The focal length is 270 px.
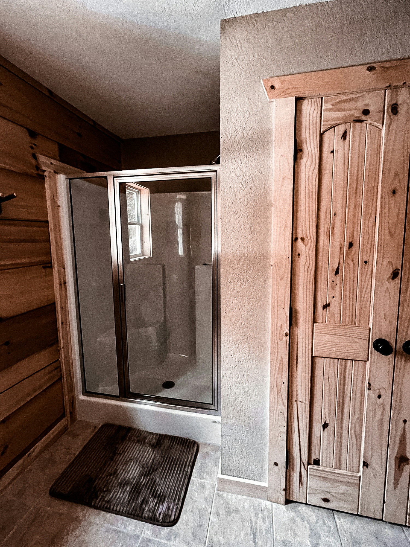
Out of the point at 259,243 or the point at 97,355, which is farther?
the point at 97,355

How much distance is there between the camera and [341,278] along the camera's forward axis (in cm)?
119

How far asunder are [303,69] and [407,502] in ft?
6.65

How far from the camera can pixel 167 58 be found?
1.46 meters

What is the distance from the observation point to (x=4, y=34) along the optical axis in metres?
1.27

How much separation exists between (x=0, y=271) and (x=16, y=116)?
2.89 ft

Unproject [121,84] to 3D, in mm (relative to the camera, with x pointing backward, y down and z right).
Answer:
(-1693, -1205, -535)

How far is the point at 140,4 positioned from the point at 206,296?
1.57 m

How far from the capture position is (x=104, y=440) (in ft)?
6.05

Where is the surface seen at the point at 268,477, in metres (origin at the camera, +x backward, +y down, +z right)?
(-1.39, 1.07, 0.33)

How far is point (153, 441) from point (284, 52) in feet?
7.62

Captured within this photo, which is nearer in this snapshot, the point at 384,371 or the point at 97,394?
the point at 384,371

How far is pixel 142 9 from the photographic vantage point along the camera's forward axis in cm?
114

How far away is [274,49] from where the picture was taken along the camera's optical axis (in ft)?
3.76

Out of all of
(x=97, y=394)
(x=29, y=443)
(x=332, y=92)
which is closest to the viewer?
(x=332, y=92)

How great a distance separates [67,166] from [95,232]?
0.49 m

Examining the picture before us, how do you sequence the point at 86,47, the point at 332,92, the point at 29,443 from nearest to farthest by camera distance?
the point at 332,92 → the point at 86,47 → the point at 29,443

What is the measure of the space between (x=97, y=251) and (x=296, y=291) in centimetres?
147

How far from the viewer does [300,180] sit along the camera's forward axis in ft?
3.84

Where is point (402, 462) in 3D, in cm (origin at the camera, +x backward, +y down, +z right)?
(-123, 88, 92)

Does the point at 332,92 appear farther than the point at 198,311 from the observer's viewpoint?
No

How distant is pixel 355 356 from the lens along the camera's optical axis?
1.21m

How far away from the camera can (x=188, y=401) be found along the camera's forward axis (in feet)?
6.20
